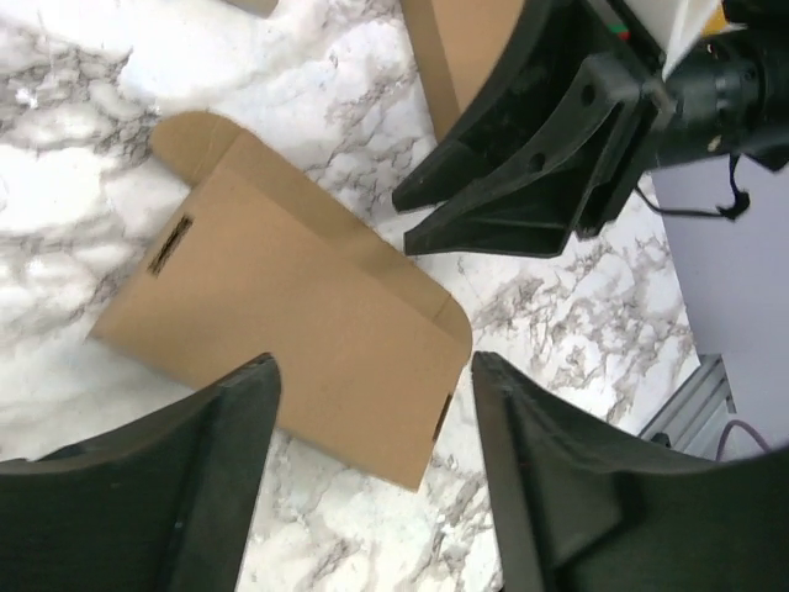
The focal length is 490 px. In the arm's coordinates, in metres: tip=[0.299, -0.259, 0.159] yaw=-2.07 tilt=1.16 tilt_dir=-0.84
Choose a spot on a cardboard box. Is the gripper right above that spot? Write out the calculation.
Cardboard box: at (261, 265)
Spot straight below the gripper: (218, 372)
Error right in the picture ≈ 0.000 m
Error up in the picture ≈ 0.049 m
Picture right, in the arm's axes = (cos(yaw), sin(yaw)) = (cos(-2.07), sin(-2.07)) = (-0.479, -0.878)
Picture up, in the arm's axes = (-sin(yaw), cos(yaw)) = (0.878, -0.479)
Move = error right × picture right + error up × picture up = 0.000 × (-0.479, -0.878) + 0.049 × (0.878, -0.479) = (0.043, -0.023) m
Target = tip + move = (0.299, -0.259) + (0.043, -0.023) = (0.342, -0.282) m
Distance to move = √(0.043² + (-0.023)²) = 0.049 m
Lined up (within 0.02 m)? 0.049 ≥ 0.02, so no
